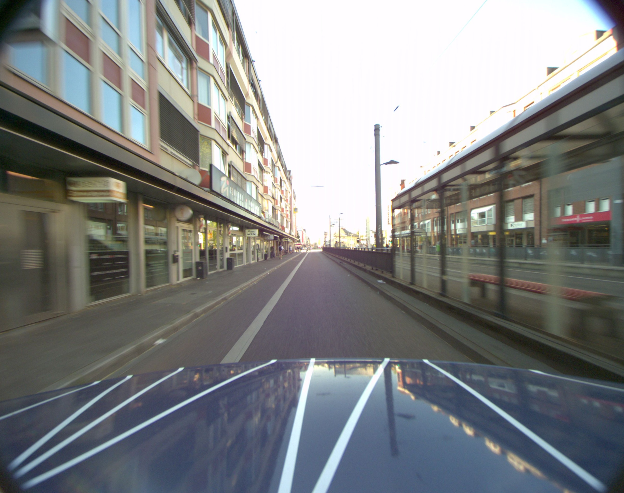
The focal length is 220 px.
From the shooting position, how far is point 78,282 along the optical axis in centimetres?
483

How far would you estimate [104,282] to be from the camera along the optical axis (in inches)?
214

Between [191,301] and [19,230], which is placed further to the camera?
[191,301]

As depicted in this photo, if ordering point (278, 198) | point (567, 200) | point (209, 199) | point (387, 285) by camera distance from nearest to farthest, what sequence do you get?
point (567, 200)
point (387, 285)
point (209, 199)
point (278, 198)

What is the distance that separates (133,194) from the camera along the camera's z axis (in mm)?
6045

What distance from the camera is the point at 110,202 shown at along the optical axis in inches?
179

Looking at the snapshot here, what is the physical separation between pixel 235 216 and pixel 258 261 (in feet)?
29.8

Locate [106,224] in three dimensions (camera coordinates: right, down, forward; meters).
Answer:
(-7.34, -0.87, 7.76)

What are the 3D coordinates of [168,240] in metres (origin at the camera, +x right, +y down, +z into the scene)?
(-5.16, -0.31, 7.83)

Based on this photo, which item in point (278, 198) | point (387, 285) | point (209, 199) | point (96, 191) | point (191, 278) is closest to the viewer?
point (96, 191)

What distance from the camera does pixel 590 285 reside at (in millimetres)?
7283

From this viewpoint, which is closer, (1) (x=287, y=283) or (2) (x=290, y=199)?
(1) (x=287, y=283)

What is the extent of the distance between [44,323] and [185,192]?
441 cm

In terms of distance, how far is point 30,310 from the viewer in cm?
395

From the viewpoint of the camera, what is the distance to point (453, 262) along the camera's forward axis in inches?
679

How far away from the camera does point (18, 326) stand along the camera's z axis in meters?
3.80

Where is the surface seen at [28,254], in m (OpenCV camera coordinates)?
(-5.12, 0.10, 3.95)

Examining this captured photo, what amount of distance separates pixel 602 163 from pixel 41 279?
938 cm

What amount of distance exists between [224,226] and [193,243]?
3.48m

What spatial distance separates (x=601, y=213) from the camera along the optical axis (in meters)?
1.94

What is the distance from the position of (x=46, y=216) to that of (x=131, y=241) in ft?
6.64

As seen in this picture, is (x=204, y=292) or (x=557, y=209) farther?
(x=204, y=292)

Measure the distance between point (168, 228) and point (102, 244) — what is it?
7.42ft
